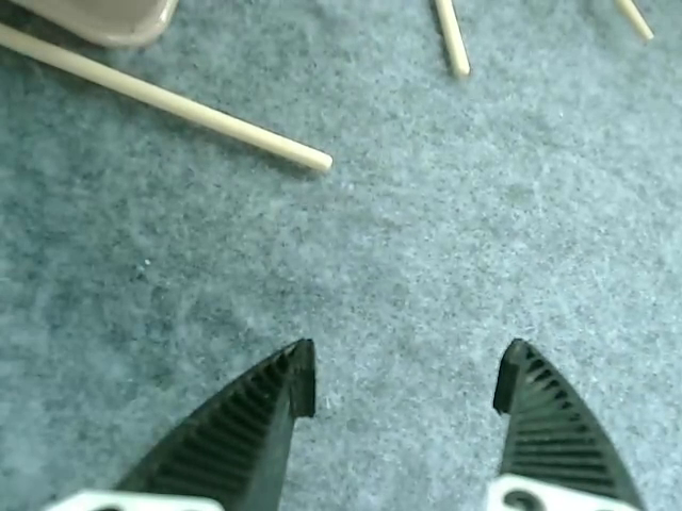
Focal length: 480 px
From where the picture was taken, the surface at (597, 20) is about 240 millimetres away.
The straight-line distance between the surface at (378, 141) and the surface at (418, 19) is 63 millimetres.
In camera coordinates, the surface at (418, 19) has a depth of 211 millimetres.
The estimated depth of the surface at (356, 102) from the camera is 192 millimetres.
